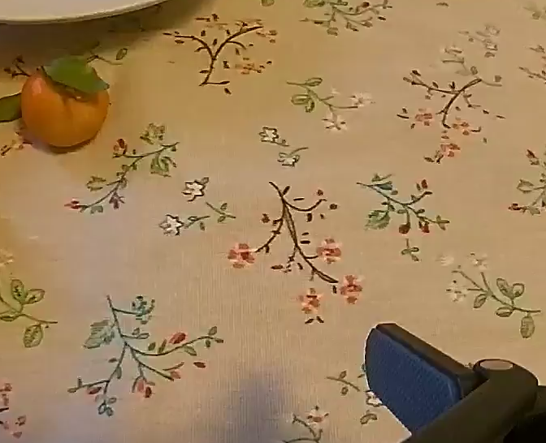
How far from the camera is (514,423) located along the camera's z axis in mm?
76

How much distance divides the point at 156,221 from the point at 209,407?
0.254ft

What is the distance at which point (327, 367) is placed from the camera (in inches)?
8.66

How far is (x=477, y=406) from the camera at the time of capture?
0.078m

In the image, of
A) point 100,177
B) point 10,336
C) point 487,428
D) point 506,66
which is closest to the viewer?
point 487,428

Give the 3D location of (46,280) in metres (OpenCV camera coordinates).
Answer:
(-0.088, 0.024, 0.224)

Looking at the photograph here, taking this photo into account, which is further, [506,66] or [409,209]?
[506,66]

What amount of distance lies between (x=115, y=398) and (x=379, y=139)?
164 millimetres

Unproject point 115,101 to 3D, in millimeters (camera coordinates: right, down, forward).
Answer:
(-71, -55, 267)

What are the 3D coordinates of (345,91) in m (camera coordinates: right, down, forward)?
(0.036, -0.063, 0.289)

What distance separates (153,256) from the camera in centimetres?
23.1

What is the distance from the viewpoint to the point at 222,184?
25.1cm

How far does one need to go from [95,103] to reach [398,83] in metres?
0.151

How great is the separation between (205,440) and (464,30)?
0.266 metres

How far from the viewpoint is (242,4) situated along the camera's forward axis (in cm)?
31.2

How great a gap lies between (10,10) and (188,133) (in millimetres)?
98

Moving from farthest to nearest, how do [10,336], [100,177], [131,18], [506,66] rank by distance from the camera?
[506,66] > [131,18] > [100,177] > [10,336]

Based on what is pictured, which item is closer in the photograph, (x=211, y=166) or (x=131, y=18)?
(x=211, y=166)

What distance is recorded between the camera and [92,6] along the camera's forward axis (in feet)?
0.831

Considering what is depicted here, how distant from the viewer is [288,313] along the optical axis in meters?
0.228

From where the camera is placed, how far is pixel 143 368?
208 mm

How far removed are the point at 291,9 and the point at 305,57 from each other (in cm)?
3.8
